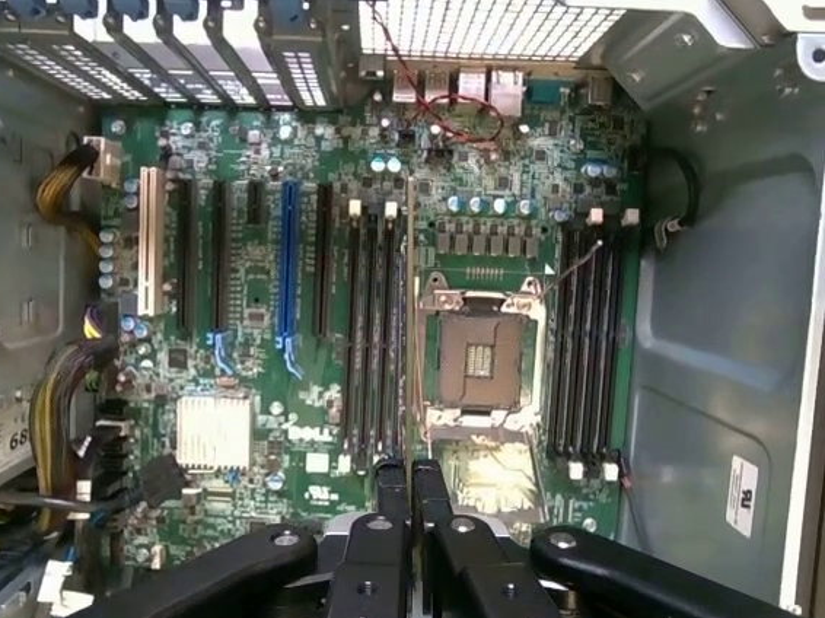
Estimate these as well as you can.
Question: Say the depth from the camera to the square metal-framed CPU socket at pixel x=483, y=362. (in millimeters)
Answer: 344 millimeters

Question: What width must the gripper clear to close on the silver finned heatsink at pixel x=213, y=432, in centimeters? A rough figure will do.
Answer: 4 centimeters

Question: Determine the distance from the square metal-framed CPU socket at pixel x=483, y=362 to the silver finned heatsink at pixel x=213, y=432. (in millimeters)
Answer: 167 millimeters

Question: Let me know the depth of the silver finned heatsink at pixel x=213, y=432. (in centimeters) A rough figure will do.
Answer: 34 centimeters

